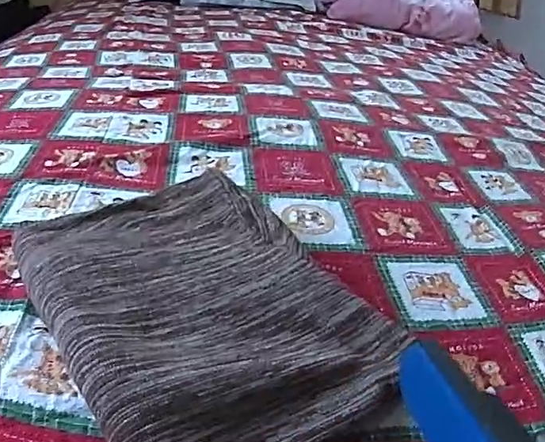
So how much further back is the spot at pixel (173,41) than the bed @ (370,170), then in mm? Format: JSON
Answer:
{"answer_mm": 469}
the depth at the spot at pixel (509,92) in mm? Format: JSON
Answer:
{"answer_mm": 1046}
The spot at pixel (230,243) is how far from the camera in mm? Format: JSON
Answer:
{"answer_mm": 342}
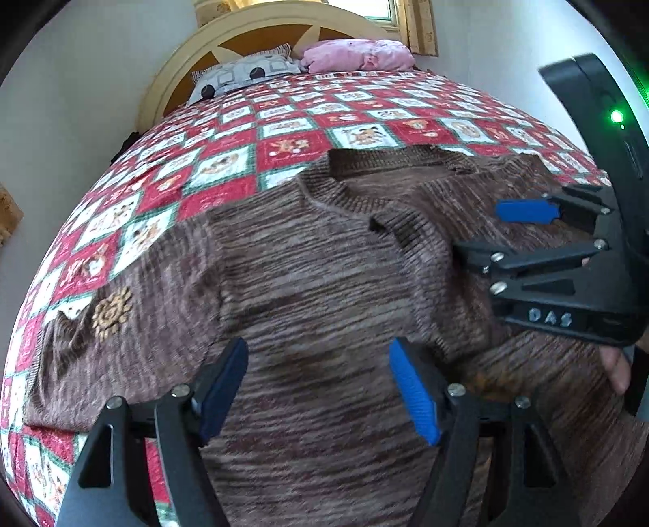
So how much further back is the spot at pixel (399,124) than the brown knitted sweater @ (307,284), then in mm? Format: JSON
Answer:
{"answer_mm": 157}
the depth at the tan flower motif @ (110,311) in mm? Format: JSON
Answer:
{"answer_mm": 161}
The spot at pixel (454,301) is how far from the camera in mm? Format: JSON
Answer:
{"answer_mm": 119}
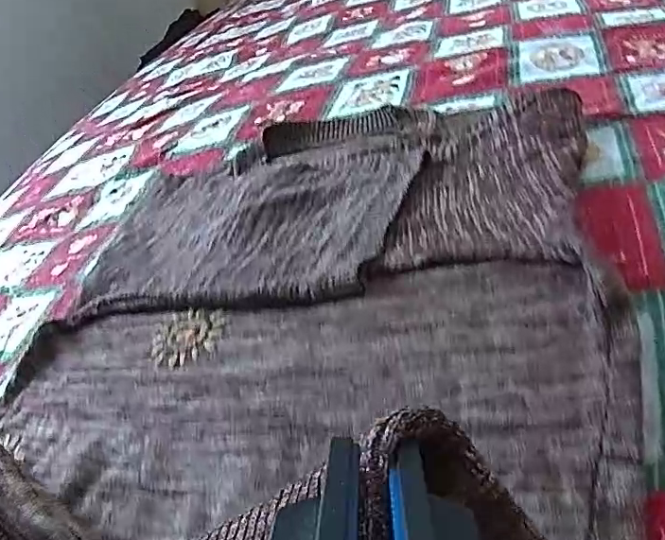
So how much further back is the spot at pixel (215,194) than the spot at pixel (243,437), then in mm? Format: JSON
Answer:
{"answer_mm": 214}
the depth at the spot at pixel (2,278) in mm? Format: JSON
Answer:
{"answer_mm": 589}
The sweater @ (322,399) is how far from the camera in mm? Format: JSON
Answer:
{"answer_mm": 265}
